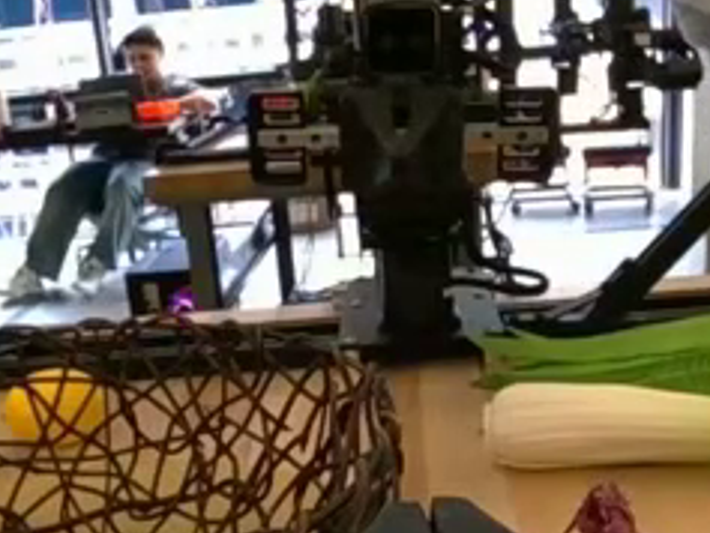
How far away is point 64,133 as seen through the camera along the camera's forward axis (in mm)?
3689

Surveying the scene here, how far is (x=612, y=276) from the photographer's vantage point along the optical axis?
766mm

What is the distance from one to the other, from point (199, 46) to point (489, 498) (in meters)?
3.626

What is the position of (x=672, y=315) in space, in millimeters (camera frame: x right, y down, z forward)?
(251, 41, 776)

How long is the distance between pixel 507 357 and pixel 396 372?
8.4cm

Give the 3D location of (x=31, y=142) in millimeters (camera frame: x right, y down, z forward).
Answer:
(-1223, -462, 3702)

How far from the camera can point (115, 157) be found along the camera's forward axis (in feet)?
11.219

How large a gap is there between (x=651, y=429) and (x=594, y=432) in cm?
2.9

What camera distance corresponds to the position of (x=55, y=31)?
156.74 inches

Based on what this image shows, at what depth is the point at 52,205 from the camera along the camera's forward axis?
11.936 ft

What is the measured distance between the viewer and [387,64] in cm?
59.7

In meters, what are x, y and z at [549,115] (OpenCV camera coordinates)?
(0.114, -0.087, 0.586)

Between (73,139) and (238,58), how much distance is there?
0.744 m

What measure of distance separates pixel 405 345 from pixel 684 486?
27.2cm

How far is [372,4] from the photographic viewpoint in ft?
1.918

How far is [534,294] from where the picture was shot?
2.616ft

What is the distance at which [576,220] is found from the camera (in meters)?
3.316
